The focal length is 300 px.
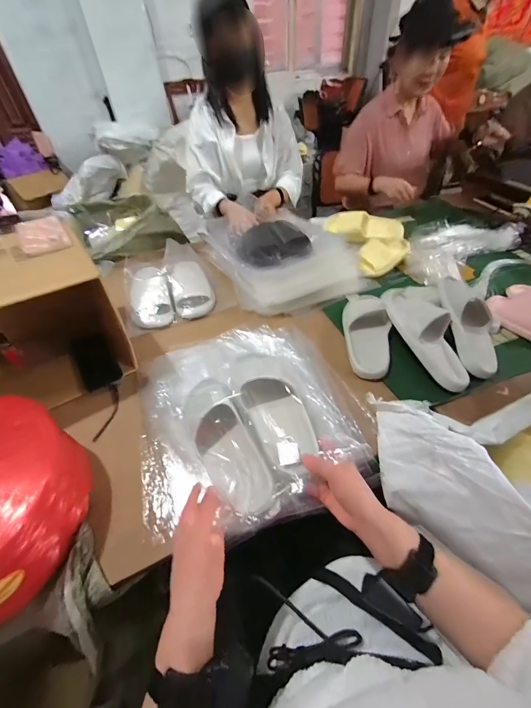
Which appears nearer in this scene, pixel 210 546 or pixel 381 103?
pixel 210 546

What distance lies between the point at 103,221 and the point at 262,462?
1338 mm

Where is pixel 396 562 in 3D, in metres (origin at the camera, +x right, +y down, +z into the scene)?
(0.167, 0.265, 0.379)

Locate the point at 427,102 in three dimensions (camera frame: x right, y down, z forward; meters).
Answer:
(0.749, -1.167, 1.371)

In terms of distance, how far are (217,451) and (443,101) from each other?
2.276m

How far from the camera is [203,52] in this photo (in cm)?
100.8

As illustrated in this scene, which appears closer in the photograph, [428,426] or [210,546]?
[210,546]

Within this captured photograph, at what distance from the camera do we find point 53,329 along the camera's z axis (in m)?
0.676

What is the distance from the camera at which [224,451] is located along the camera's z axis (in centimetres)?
48.5

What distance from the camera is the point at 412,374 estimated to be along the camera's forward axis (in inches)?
26.13

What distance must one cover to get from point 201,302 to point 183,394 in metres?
0.300

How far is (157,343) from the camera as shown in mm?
767

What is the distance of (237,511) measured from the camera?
1.403 ft

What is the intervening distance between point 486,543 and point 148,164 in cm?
295.3

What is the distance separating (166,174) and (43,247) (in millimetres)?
2194

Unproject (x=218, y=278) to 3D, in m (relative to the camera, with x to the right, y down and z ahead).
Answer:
(-0.148, -0.238, 0.938)

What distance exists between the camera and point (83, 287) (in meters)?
0.687

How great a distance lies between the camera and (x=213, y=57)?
101.2 cm

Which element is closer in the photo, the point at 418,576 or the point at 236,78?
the point at 418,576

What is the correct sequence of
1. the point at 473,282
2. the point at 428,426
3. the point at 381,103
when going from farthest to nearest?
the point at 381,103 → the point at 473,282 → the point at 428,426

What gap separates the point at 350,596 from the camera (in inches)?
18.10

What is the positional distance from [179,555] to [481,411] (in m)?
0.628

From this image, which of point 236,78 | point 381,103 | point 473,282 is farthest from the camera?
point 381,103
